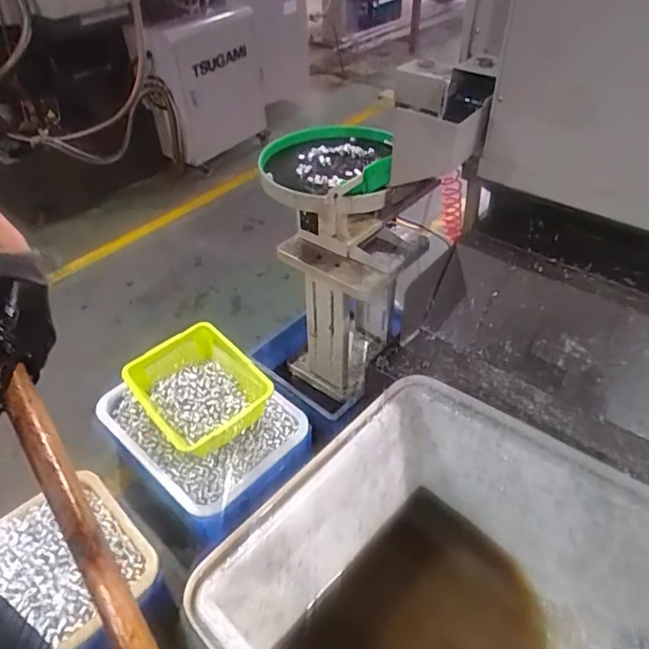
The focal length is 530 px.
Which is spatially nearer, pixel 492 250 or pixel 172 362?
pixel 492 250

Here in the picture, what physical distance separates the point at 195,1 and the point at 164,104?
16.79 inches

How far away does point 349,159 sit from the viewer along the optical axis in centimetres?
127.3

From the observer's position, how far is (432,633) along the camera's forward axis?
3.719 feet

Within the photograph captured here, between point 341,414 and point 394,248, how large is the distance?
1.483ft

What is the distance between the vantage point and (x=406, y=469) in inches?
50.00

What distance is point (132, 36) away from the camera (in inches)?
82.66

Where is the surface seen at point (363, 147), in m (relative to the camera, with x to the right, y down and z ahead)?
(0.095, -0.428, 1.291)

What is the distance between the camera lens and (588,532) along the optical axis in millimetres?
1065

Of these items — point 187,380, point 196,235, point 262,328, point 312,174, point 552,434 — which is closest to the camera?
point 552,434

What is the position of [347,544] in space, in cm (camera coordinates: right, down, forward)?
(5.1, 49.1, 119.1)

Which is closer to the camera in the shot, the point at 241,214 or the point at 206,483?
the point at 206,483

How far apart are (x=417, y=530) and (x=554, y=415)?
51.7cm

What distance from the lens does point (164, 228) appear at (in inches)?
85.51

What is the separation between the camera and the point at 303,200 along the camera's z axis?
1130 millimetres

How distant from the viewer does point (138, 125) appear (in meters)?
2.514

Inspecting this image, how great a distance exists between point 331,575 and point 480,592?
335 mm

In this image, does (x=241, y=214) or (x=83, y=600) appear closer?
(x=83, y=600)

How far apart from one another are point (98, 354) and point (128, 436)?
1.938 feet

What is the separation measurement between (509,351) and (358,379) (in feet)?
1.823

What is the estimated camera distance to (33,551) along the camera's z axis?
1.082m

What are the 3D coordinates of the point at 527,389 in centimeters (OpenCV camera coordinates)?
(39.1, 12.6, 102.9)

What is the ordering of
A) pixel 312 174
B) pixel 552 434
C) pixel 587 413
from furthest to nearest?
1. pixel 312 174
2. pixel 552 434
3. pixel 587 413
